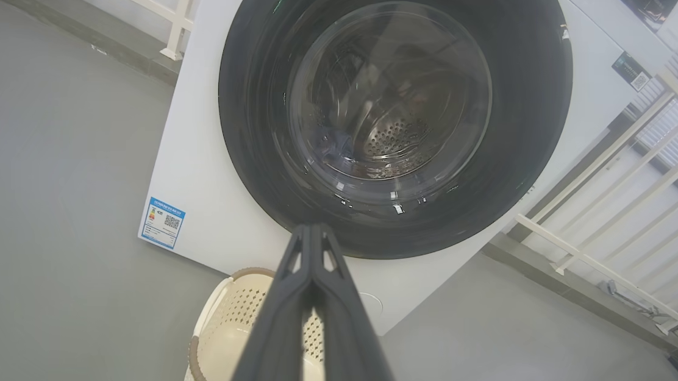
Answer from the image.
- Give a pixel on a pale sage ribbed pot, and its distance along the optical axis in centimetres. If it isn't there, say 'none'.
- none
- Okay, the steel drum at (394,142) versus pixel (523,53): which one's closer to the camera? If it isn't there, say 'none'.
- Pixel (523,53) is the nearer one.
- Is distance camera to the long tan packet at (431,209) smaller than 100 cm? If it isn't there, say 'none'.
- none
